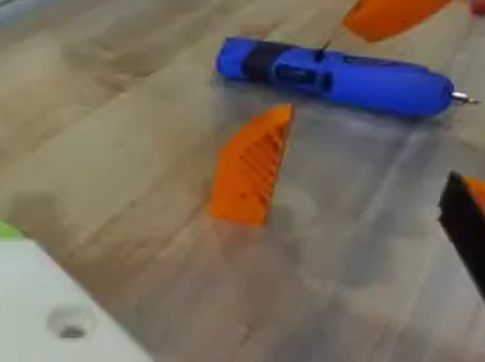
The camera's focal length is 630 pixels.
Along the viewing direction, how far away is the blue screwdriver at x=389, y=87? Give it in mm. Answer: 532
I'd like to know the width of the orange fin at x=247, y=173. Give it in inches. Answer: 1.5
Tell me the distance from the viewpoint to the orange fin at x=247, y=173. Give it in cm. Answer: 40.5
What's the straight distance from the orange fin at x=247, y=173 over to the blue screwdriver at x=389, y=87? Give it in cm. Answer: 20.2
